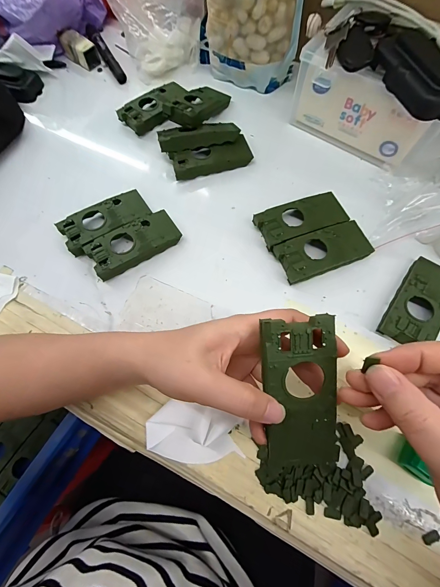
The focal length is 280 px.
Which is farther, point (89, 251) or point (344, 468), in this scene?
point (89, 251)

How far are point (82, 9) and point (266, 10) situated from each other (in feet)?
1.042

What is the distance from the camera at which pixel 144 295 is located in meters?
0.309

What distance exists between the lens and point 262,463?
245 mm

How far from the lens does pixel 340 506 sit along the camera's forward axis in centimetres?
23.2

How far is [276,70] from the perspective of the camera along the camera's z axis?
42.2 centimetres

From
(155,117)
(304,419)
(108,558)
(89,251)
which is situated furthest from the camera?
(155,117)

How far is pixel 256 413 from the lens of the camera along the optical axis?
165 mm

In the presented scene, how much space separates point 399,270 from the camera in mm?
324

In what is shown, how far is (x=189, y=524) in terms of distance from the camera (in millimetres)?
318

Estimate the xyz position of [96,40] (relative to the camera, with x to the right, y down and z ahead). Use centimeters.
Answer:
(-19.9, -40.0, 46.1)

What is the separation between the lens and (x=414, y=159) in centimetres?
36.1

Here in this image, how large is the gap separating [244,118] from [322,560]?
51.5 centimetres

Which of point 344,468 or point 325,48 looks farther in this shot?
point 325,48

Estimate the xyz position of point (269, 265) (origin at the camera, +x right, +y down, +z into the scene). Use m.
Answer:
(0.055, -0.031, 0.325)

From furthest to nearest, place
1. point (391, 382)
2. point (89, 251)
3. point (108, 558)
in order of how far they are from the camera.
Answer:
point (89, 251), point (108, 558), point (391, 382)

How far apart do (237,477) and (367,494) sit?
0.376ft

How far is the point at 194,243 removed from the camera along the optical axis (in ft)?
1.104

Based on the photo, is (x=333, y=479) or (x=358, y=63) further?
(x=358, y=63)

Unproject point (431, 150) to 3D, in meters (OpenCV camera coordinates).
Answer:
(0.245, -0.165, 0.348)

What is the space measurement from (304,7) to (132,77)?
0.257 meters

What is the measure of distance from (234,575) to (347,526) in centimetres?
18.0

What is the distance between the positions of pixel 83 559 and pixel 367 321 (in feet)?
1.112
